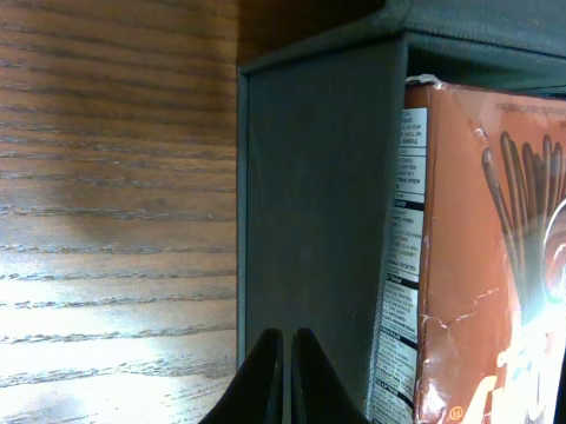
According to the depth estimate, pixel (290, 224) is 116 millimeters from the camera.
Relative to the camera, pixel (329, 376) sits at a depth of 68 millimeters.
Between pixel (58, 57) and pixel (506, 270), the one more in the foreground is pixel (506, 270).
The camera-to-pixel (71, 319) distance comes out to 134 millimeters.
